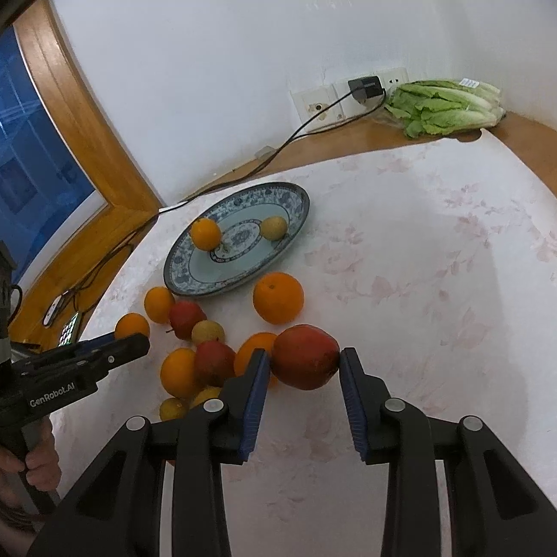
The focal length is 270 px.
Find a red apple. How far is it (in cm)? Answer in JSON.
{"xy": [306, 362], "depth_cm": 11.4}
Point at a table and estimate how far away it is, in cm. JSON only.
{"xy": [456, 299], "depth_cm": 14.9}
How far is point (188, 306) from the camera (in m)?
0.195
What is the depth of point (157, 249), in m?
0.348
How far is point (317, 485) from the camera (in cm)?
11.0
